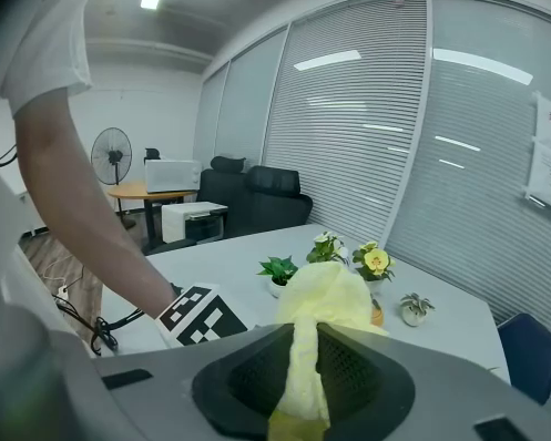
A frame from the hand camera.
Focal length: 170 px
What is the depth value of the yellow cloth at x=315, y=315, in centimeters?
The yellow cloth at x=315, y=315 sits 10.3 cm from the camera.

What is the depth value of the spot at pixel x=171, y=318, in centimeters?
The spot at pixel x=171, y=318 sits 12.6 cm from the camera.

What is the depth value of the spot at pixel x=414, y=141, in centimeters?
The spot at pixel x=414, y=141 sits 56.6 cm from the camera.

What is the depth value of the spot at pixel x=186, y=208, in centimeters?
The spot at pixel x=186, y=208 sits 107.1 cm from the camera.

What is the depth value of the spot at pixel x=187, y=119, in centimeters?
The spot at pixel x=187, y=119 sits 265.8 cm from the camera.

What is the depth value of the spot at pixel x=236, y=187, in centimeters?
The spot at pixel x=236, y=187 sits 117.3 cm from the camera.

